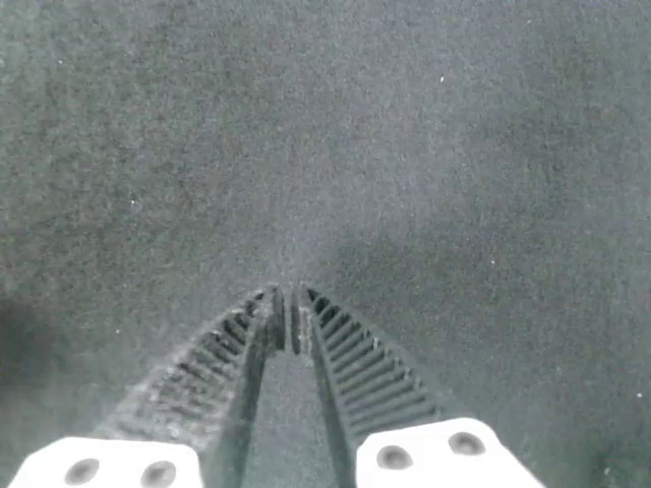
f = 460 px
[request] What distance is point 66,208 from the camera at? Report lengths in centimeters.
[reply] 17.3 cm
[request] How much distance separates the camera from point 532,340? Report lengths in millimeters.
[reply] 175 mm
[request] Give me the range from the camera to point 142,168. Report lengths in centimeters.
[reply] 17.6 cm
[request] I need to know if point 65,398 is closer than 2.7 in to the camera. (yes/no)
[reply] no
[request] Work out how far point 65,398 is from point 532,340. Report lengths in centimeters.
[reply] 17.2 cm
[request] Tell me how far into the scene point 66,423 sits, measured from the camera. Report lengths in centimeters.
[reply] 16.4 cm
